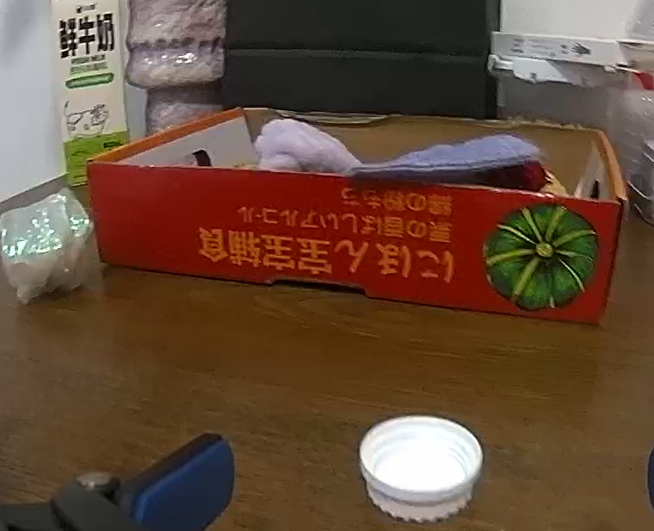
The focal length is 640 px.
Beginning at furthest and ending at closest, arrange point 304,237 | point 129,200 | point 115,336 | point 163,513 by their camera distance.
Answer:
point 129,200, point 304,237, point 115,336, point 163,513

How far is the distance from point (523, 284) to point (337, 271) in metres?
0.102

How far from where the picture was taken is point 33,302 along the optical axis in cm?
37.1

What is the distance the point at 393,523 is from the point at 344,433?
54 millimetres

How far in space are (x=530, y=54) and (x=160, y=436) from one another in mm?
422

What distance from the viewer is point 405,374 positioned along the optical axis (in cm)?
28.5

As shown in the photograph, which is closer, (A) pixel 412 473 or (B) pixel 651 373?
(A) pixel 412 473

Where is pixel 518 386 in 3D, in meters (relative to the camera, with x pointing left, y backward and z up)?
(-0.084, -0.270, -0.054)

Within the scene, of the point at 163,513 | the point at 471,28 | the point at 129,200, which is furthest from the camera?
the point at 471,28

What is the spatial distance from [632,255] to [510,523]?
285 millimetres

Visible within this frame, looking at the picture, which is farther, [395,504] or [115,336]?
[115,336]

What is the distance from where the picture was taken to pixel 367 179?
328 mm

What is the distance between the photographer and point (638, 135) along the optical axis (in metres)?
0.529

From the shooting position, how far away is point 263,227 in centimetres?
36.2

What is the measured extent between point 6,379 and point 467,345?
0.758ft

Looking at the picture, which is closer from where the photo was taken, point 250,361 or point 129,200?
point 250,361

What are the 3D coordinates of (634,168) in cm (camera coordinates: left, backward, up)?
(-27.9, -53.5, 9.3)

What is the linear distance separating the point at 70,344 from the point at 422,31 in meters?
0.376

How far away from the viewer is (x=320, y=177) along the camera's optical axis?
337 mm

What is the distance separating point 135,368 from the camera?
0.969 ft

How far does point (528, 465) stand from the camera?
22.1 centimetres

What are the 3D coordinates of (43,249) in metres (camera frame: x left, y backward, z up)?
(0.167, -0.349, 0.011)

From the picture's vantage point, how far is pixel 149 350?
31.2 centimetres
